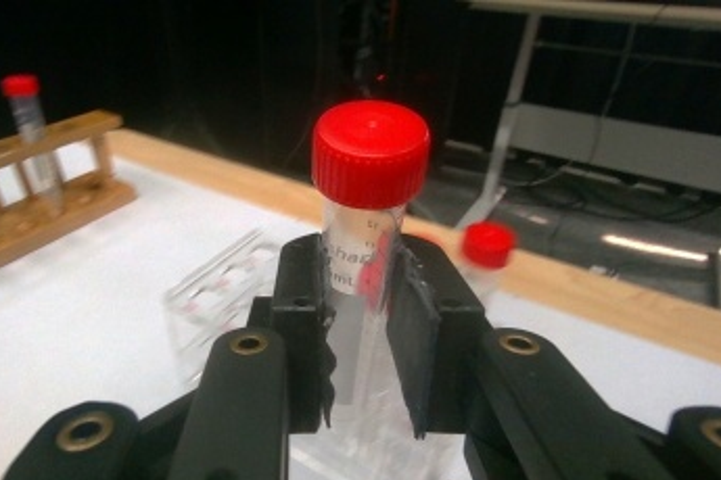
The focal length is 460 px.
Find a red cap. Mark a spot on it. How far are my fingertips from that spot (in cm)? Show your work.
Where the fingertips would meet: pixel (348, 276), depth ≈ 11.2 cm
Red cap: pixel (370, 132), depth ≈ 6.6 cm
Ahead = object depth − fingertip depth = 6.6 − 11.2 = -4.6 cm
Right of the fingertips ≈ 0.0 cm
Down from the fingertips ≈ -2.4 cm
Distance = √(ahead² + right² + down²) = √((-4.6)² + 0.0² + (-2.4)²) = 5.2 cm
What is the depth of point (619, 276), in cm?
135.2
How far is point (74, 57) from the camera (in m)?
1.30
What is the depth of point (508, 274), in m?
0.40
